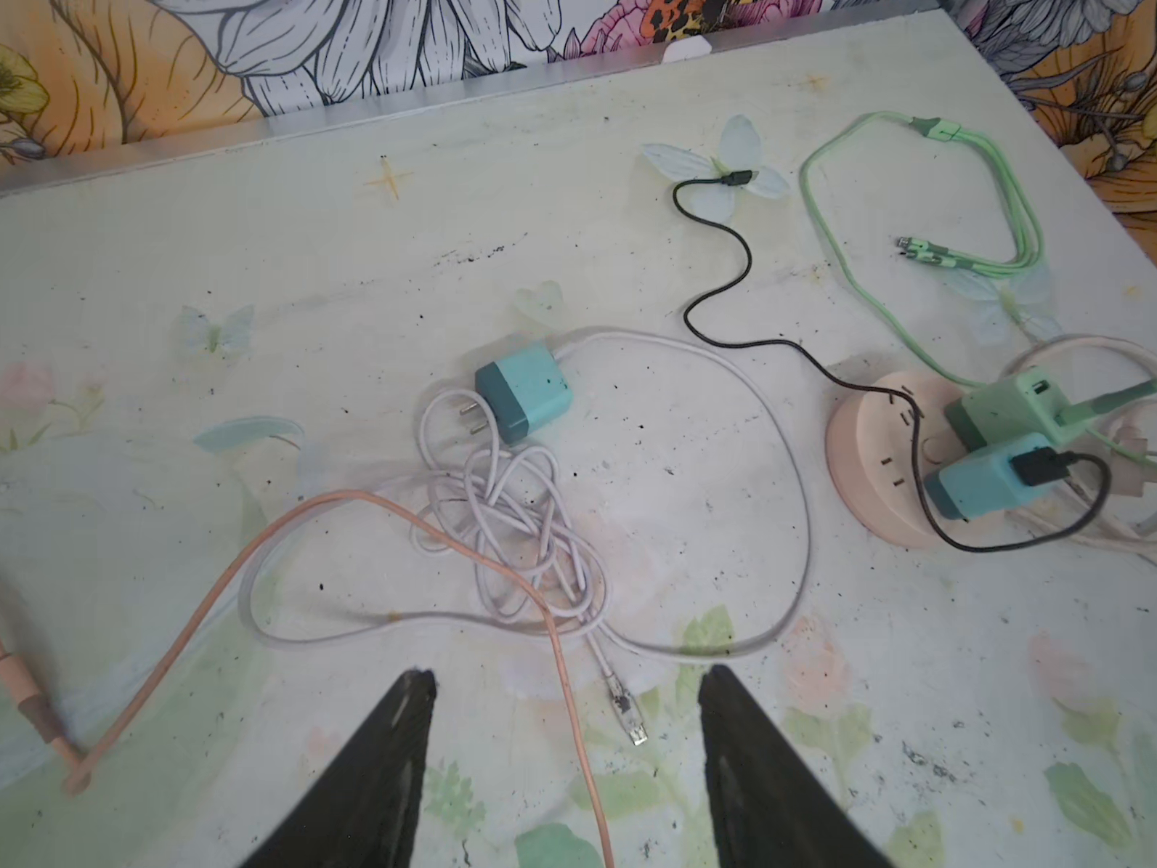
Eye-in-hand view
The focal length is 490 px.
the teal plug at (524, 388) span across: 1.8 inches
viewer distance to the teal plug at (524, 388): 10.8 inches
